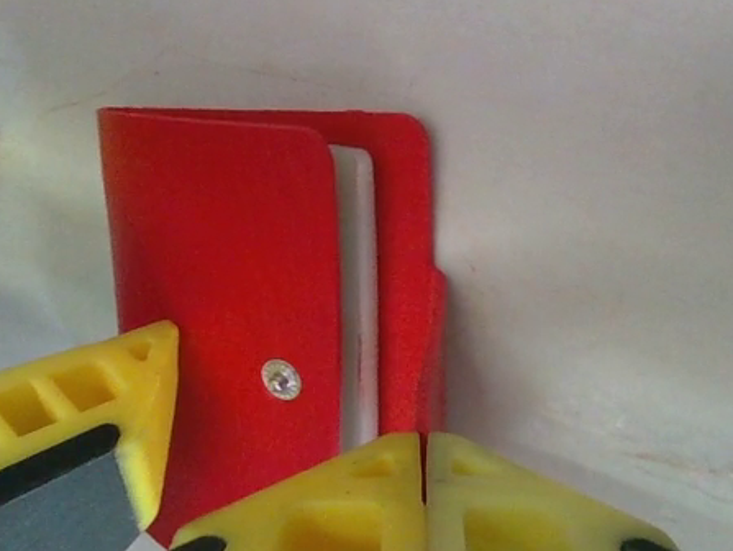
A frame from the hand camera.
Question: Estimate the camera's range to the spot at pixel (x=440, y=5). Roughly is fine.
Answer: 114 mm

Question: Camera-to-spot at pixel (x=453, y=113) range? Roughly is fine.
Answer: 117 mm

Question: Is the spot at pixel (x=286, y=4) nearer the camera than the spot at pixel (x=676, y=179) is? Return a boolean.
Answer: false

Question: What's the camera's distance to the spot at pixel (x=582, y=223)? Roughly is fine.
Answer: 110 mm

Question: distance the spot at pixel (x=286, y=4) and the spot at pixel (x=676, y=179)
Roughly is fine.
Answer: 84 mm

Question: how far between the spot at pixel (x=707, y=543) and the spot at pixel (x=582, y=223)
Roughly is fine.
Answer: 61 mm

Question: Is the spot at pixel (x=707, y=543) more than 50 mm from where the picture was taken? Return a boolean.
Answer: true

